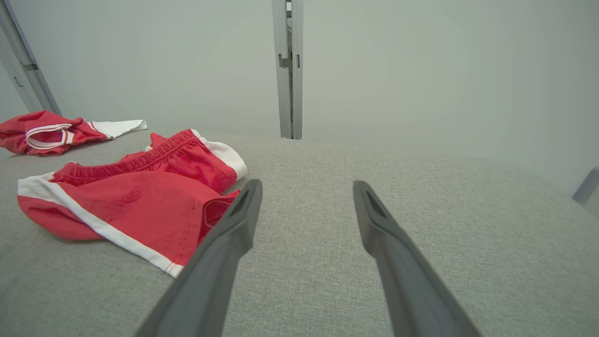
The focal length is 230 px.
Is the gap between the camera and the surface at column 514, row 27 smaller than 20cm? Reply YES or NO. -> NO
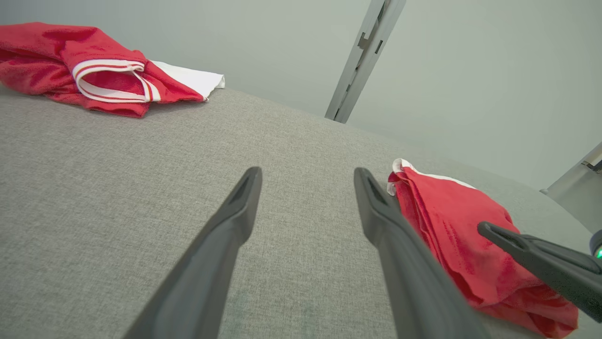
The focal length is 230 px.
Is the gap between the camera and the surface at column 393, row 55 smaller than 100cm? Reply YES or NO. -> YES
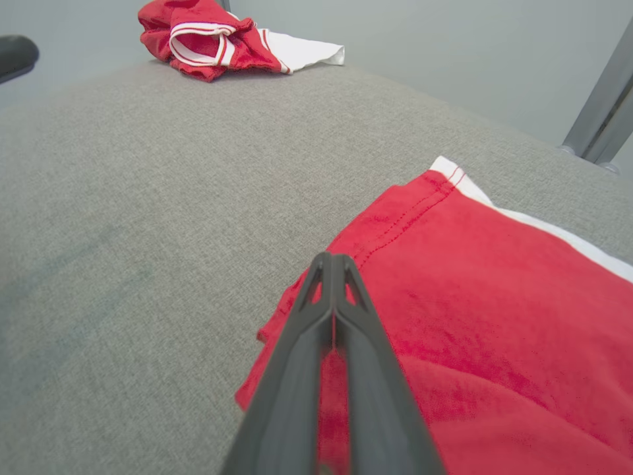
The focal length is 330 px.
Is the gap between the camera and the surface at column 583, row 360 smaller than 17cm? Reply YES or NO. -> YES
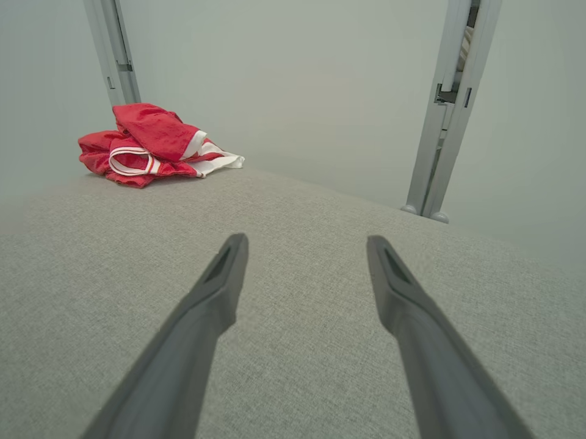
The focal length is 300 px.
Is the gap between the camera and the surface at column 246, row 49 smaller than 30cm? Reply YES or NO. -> NO
